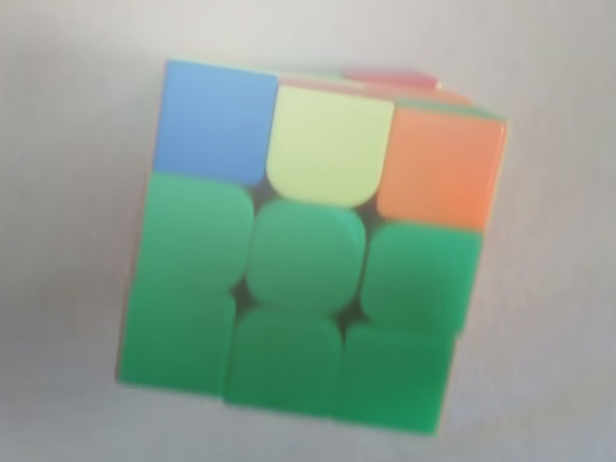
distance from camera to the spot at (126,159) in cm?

19.9 centimeters.

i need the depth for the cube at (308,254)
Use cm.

13.8 centimeters.

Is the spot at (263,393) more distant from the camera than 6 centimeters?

Yes.

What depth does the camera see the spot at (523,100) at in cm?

20.3 centimeters.

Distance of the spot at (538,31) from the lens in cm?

20.0 centimeters.

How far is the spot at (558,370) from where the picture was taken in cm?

21.7 centimeters.

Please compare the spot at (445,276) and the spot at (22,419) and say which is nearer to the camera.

The spot at (445,276).

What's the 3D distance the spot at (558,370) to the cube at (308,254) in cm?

10.1 centimeters.

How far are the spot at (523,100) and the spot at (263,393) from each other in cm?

9.6 centimeters.

